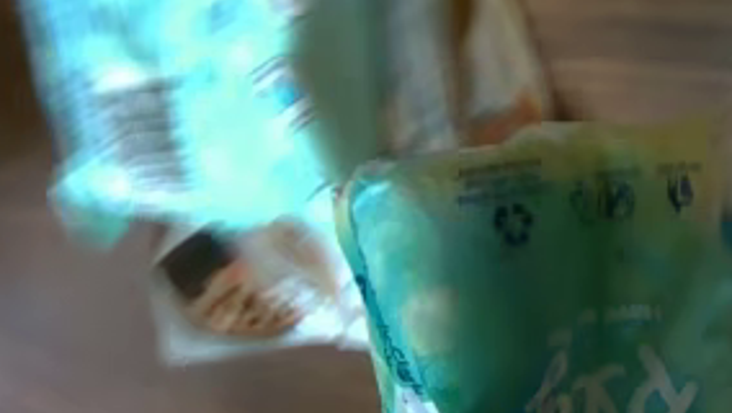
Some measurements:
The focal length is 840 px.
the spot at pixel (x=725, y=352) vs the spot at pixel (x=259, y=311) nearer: spot at pixel (x=725, y=352)
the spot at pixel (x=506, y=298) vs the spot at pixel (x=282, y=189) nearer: spot at pixel (x=506, y=298)
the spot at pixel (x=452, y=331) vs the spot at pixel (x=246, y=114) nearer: spot at pixel (x=452, y=331)
